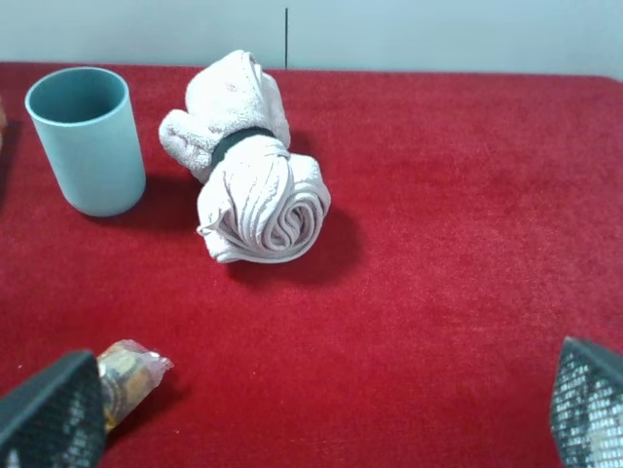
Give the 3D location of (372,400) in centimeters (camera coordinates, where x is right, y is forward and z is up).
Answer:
(4.1, 41.3, -11.5)

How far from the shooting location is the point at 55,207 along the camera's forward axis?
0.512 meters

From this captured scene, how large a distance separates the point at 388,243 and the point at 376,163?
0.100 m

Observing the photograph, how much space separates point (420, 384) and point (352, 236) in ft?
0.466

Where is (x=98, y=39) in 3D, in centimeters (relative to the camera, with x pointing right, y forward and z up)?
(-23.0, 64.1, 20.8)

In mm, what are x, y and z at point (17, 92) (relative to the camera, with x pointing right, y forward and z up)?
(-302, 610, 145)

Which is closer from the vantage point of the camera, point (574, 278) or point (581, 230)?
point (574, 278)

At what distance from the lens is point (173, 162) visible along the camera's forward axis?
0.556 meters

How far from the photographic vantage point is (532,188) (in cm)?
56.1

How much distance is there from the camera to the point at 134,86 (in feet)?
2.056

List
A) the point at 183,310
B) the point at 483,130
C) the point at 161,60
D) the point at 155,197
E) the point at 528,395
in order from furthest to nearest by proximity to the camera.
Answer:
the point at 161,60 → the point at 483,130 → the point at 155,197 → the point at 183,310 → the point at 528,395

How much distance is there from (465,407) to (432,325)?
0.067m

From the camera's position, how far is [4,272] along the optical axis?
465mm

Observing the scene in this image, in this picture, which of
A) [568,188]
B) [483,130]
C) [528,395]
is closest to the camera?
[528,395]

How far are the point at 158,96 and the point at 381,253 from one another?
29.6 centimetres

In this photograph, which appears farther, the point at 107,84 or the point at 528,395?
the point at 107,84

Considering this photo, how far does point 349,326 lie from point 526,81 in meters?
0.391

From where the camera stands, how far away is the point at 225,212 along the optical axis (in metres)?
0.432

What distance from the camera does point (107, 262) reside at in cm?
47.7

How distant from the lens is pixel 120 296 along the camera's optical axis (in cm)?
45.6

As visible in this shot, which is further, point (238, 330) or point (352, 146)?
point (352, 146)

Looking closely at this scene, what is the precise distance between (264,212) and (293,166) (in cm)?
4.6

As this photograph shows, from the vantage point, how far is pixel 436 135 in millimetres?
604
